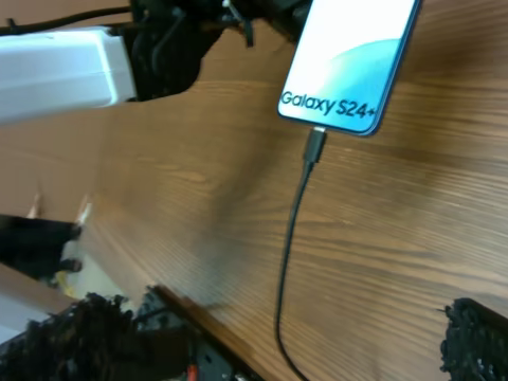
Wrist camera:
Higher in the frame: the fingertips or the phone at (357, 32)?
The phone at (357, 32) is higher in the frame.

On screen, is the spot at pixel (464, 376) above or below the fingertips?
In the camera image, the spot at pixel (464, 376) is below the fingertips.

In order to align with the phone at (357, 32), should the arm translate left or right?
Right for the phone at (357, 32).

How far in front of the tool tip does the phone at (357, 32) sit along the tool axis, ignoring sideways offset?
Something like 6.0 in.

